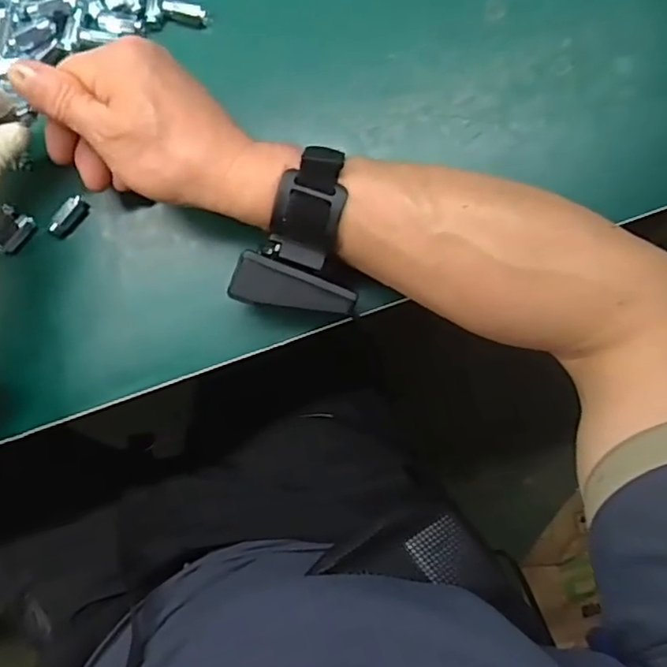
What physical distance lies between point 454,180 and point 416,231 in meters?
0.036

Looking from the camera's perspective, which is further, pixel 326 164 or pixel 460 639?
pixel 326 164

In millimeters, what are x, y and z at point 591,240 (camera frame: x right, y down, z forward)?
(131, -47, 305)

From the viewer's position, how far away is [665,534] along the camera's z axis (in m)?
0.253

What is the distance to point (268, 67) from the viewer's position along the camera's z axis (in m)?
0.391

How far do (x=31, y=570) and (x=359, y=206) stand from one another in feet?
1.569

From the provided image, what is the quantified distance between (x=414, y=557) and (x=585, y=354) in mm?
238

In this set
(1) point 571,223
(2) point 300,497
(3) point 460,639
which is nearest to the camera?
(3) point 460,639

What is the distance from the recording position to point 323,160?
310 millimetres

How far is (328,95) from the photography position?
0.388 meters

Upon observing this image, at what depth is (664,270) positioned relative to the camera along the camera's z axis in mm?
310

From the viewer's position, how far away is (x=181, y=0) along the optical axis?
385 mm

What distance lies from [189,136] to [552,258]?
19.3 cm

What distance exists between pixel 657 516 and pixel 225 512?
359mm

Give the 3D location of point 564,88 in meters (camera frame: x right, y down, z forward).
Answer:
(0.143, -0.152, 0.374)

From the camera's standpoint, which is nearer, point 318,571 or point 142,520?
point 318,571

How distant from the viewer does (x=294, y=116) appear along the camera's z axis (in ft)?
1.283

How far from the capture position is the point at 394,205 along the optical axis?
0.314 metres

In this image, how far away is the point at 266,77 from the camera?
0.392m

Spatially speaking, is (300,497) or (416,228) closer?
(416,228)

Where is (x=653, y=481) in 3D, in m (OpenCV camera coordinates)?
(0.141, 0.065, 0.265)

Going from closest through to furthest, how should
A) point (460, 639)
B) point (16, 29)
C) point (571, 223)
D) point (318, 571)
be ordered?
point (460, 639) < point (571, 223) < point (16, 29) < point (318, 571)

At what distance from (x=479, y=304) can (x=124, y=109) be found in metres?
0.212
